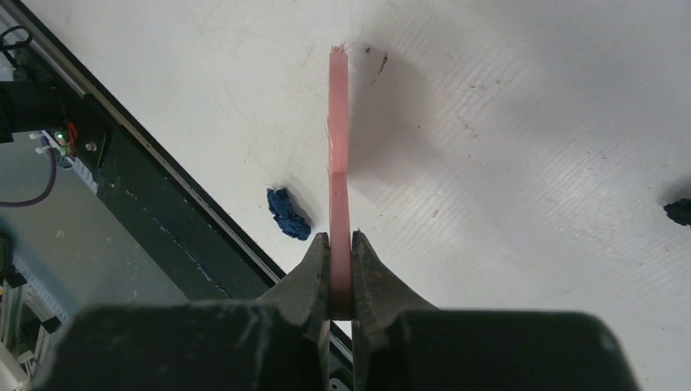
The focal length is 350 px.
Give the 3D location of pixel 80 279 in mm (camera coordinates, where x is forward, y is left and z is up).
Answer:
(608, 464, -142)

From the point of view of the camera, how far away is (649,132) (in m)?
0.21

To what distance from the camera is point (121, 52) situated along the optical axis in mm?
402

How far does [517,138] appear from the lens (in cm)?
24.8

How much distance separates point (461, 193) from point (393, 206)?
59 millimetres

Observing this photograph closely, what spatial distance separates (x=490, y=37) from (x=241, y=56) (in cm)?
21.9

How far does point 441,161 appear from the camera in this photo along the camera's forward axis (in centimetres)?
27.7

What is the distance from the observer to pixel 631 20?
0.671 ft

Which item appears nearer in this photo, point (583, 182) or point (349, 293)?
point (349, 293)

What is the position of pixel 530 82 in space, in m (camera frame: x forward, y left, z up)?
(0.235, -0.124, 0.078)

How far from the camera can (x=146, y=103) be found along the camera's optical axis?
40.8 centimetres

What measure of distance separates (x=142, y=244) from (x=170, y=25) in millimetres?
296

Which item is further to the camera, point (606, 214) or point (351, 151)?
point (351, 151)

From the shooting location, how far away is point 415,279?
1.038 ft

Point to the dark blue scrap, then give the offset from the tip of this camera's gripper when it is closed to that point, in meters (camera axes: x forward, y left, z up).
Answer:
[288,213], offset (0.187, 0.054, 0.003)

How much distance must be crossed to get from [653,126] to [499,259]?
131 millimetres

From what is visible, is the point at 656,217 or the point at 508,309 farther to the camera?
the point at 508,309

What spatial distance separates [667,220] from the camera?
223mm
